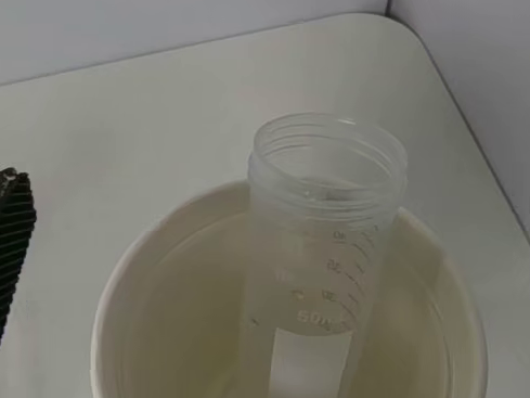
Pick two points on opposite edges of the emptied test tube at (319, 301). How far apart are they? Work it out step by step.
Actual span ≈ 2.8 cm
Endpoints: (244, 297), (373, 304)
Span in the image = √((373 − 244)² + (304 − 297)²) = 129 px
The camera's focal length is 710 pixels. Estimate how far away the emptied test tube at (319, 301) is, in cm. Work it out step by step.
Depth = focal length × actual span / span in the image = 710 × 2.8 / 129 = 15.4 cm
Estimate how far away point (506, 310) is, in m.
0.24
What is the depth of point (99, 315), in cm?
14.2
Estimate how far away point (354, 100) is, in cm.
28.8
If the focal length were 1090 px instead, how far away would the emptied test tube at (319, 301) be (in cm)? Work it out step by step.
Depth = focal length × actual span / span in the image = 1090 × 2.8 / 129 = 23.7 cm
